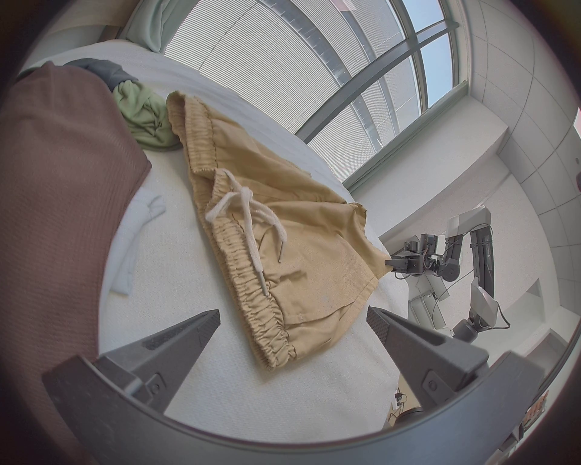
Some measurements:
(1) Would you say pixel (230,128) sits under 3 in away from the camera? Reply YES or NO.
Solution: NO
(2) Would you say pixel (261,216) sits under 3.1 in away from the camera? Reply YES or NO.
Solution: NO
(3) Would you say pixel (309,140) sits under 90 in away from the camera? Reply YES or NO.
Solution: YES
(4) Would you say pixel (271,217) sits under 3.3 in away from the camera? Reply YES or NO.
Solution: NO
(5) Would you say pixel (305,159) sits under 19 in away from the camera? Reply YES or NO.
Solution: NO
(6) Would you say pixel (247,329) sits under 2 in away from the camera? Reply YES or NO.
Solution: NO
